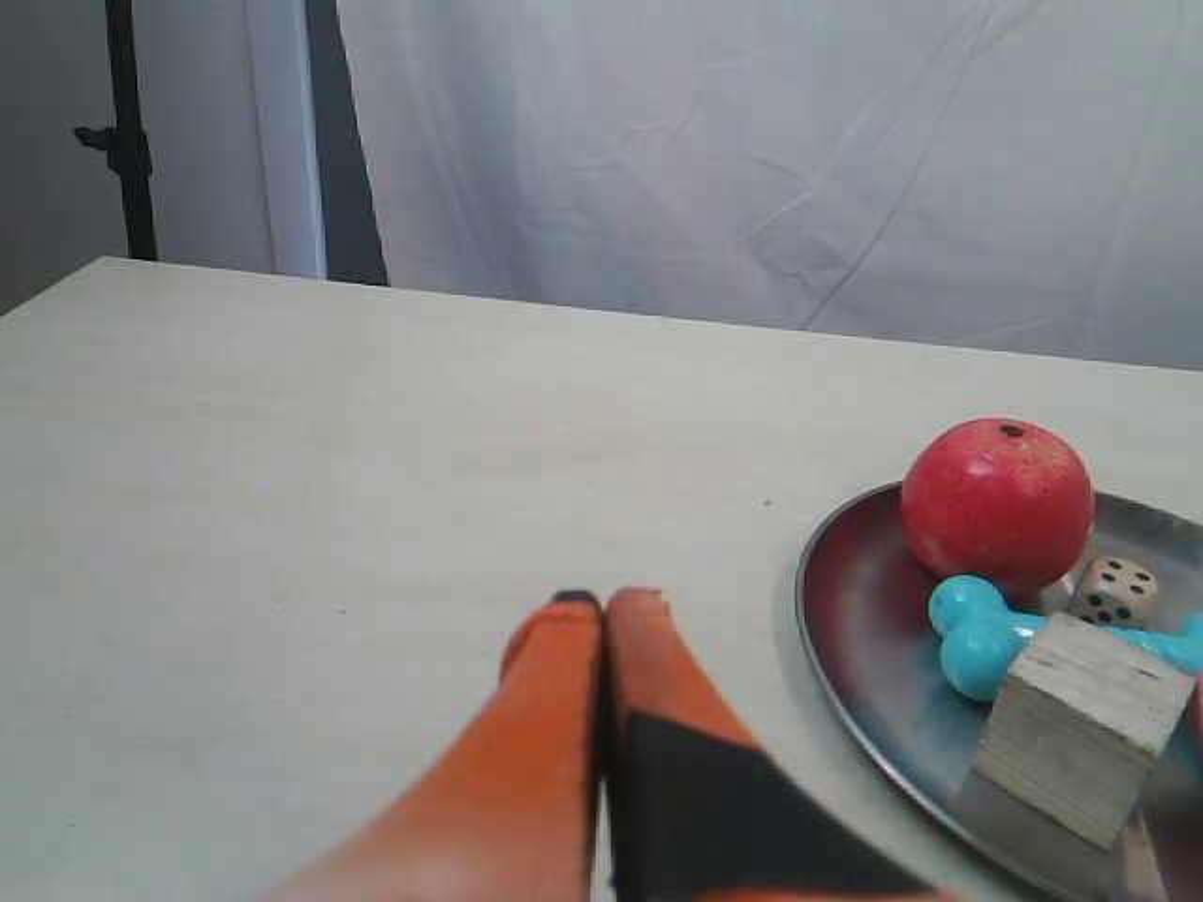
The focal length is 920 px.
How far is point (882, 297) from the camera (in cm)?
83.8
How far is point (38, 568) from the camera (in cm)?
41.0
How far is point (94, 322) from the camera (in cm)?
62.7
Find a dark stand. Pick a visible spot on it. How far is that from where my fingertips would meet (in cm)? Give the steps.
Where the fingertips would meet: at (611, 656), depth ≈ 12.0 cm
Dark stand: at (130, 132), depth ≈ 73.6 cm
Forward = object depth − fingertip depth = 73.6 − 12.0 = 61.6 cm
Right of the fingertips ≈ -37.0 cm
Down from the fingertips ≈ -25.0 cm
Distance = √(forward² + right² + down²) = √(61.6² + (-37.0)² + (-25.0)²) = 76.1 cm
